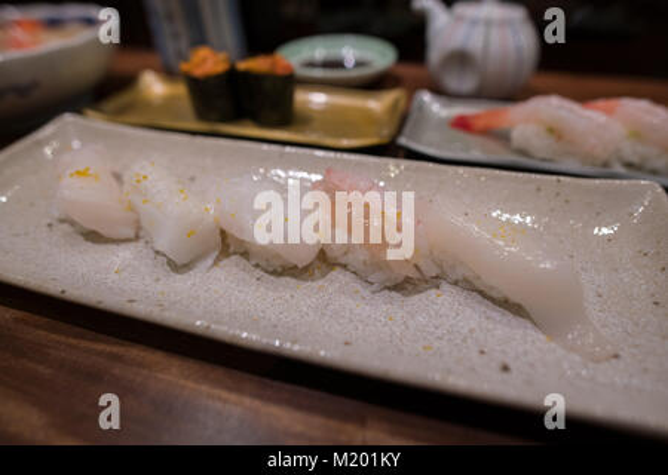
Query: Tell me: the sea urchin roe at (266, 66) or the blurred bowl at (339, 58), which is nearer the camera?
Result: sea urchin roe
Query: I want to know how far the gunkan maki roll at (211, 83) is from the camera. [centimetres] Digits only.
Result: 30.7
Query: What's the camera depth reading for the surface at (40, 158) (centimetres)? Digits only.
Result: 27.6
Query: how far away is the surface at (358, 328) from the camera in this shot
[centimetres] Digits only.
Result: 19.1
Query: Please report the distance between the lens and the surface at (521, 69). [centimetres] Digits only.
Result: 33.9
Query: Report the depth value at the surface at (662, 147). [centimetres] Digits only.
Result: 26.6
Query: How far apart are the sea urchin roe at (266, 66) and the blurred bowl at (339, 58) in real space, point to point (centimetres)? Digits only.
Result: 10.8
